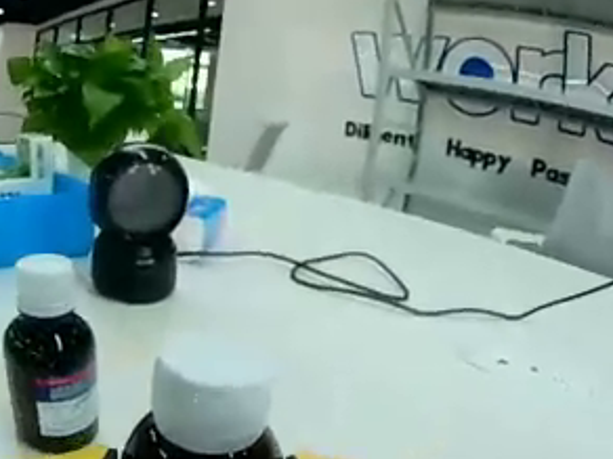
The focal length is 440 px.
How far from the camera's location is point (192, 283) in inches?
16.94

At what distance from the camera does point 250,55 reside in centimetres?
332.5

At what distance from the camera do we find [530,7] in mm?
2020

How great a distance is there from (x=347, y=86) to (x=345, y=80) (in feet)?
0.157

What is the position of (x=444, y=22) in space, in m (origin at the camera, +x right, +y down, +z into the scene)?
(0.899, -1.264, 2.454)

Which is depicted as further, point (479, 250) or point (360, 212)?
point (360, 212)

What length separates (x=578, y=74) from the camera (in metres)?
2.045

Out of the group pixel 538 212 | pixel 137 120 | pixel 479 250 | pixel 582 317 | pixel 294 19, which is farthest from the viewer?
pixel 294 19

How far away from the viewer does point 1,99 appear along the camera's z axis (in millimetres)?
5319

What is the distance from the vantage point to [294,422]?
251 mm

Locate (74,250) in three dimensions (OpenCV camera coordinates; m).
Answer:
(-0.250, 0.022, 0.435)

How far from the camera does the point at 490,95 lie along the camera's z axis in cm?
237.0

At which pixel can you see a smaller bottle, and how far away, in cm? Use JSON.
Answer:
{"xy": [51, 353], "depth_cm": 16.7}

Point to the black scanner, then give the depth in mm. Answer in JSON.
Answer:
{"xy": [139, 221], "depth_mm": 357}

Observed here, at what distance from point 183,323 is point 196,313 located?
0.081 ft

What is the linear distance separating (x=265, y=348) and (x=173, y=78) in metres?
0.621

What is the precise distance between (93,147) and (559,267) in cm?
87.7

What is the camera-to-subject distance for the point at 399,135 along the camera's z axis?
271.0 cm

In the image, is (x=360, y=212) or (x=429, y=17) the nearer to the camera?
(x=360, y=212)
